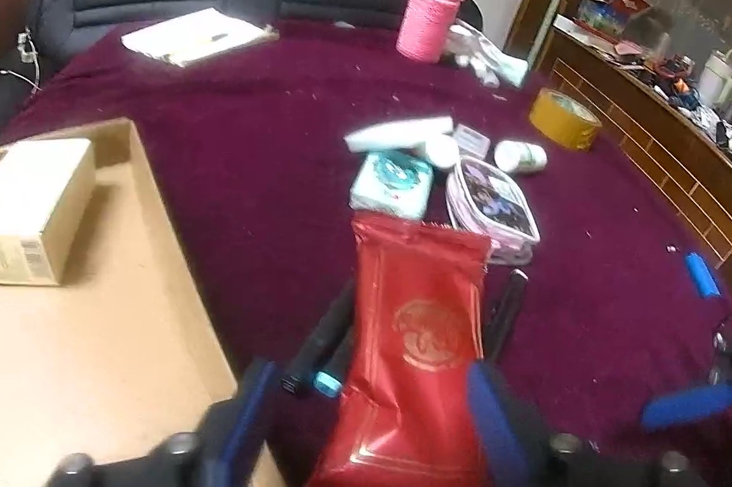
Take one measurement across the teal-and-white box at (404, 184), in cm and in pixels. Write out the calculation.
Actual span ≈ 6.3 cm
Edge pixels: (357, 176), (431, 190)
Apparent span = √((431 − 357)² + (190 − 176)²) = 75 px
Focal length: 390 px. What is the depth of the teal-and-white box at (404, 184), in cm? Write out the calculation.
Distance = focal length × actual span / apparent span = 390 × 6.3 / 75 = 32.8 cm
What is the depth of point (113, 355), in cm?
16.8
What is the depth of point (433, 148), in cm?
32.5
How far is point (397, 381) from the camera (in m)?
0.160
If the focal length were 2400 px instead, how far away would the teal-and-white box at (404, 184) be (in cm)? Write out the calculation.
Distance = focal length × actual span / apparent span = 2400 × 6.3 / 75 = 201.6 cm
